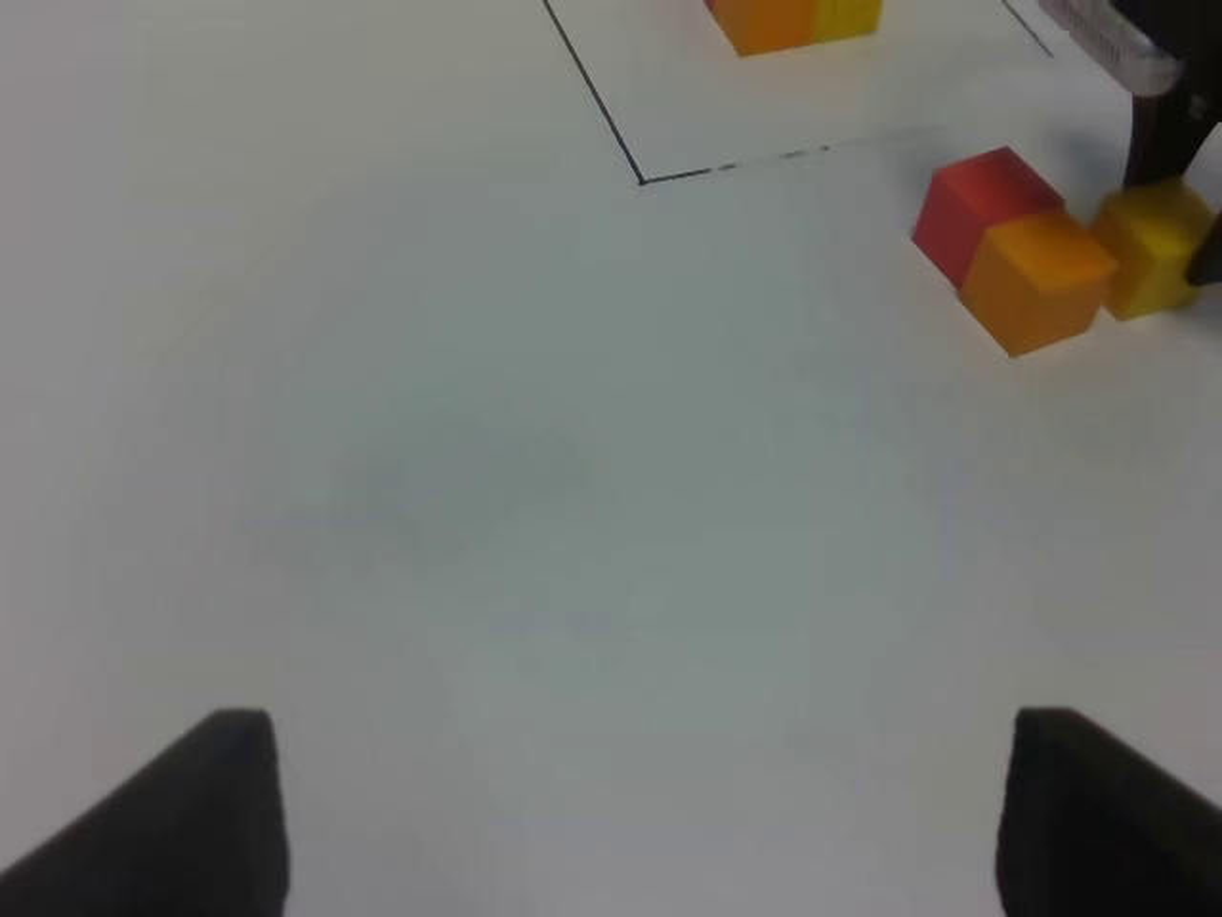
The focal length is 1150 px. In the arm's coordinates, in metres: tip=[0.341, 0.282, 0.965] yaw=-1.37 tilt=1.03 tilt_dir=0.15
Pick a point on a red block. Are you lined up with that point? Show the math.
Red block: at (980, 209)
Where the gripper would land, going straight down: below the image
Gap right in the image ≈ 0.163 m
Gap up in the image ≈ 0.313 m
Image right, in the arm's axes = (cos(yaw), sin(yaw)) = (cos(-1.37), sin(-1.37)) = (0.199, -0.980)
Image up, in the arm's axes = (-sin(yaw), cos(yaw)) = (0.980, 0.199)
Move = gap right × image right + gap up × image up = 0.163 × (0.199, -0.980) + 0.313 × (0.980, 0.199) = (0.339, -0.097) m
Goal = tip + move = (0.341, 0.282) + (0.339, -0.097) = (0.680, 0.185) m
Distance to move = √(0.339² + (-0.097)²) = 0.353 m
Lined up (within 0.02 m)? 0.353 ≥ 0.02, so no
